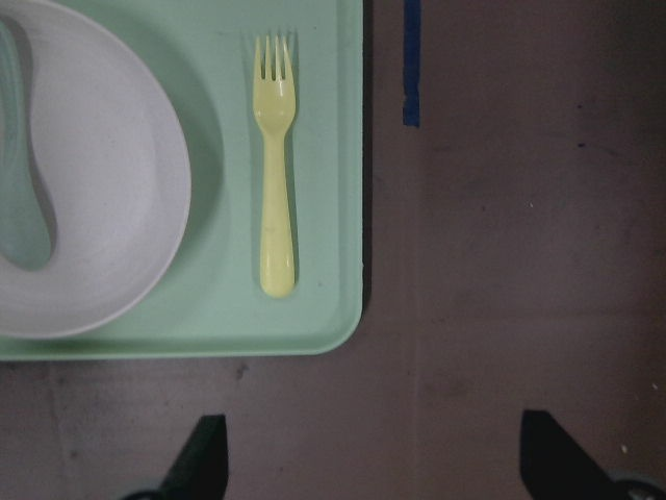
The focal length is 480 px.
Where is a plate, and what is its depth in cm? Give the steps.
Position in the image: (109, 150)
Endpoints: (36, 169), (188, 169)
Span in pixels = 188 - 36 = 152 px
Real span ~ 9.5 cm
Depth = focal length * real span / span in pixels = 480 * 9.5 / 152 = 30.0 cm
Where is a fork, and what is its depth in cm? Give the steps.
Position in the image: (274, 94)
Endpoints: (274, 65), (274, 296)
Span in pixels = 296 - 65 = 231 px
Real span ~ 14.4 cm
Depth = focal length * real span / span in pixels = 480 * 14.4 / 231 = 29.9 cm
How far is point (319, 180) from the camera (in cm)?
30.6
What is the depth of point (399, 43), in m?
0.290
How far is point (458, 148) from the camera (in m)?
0.304
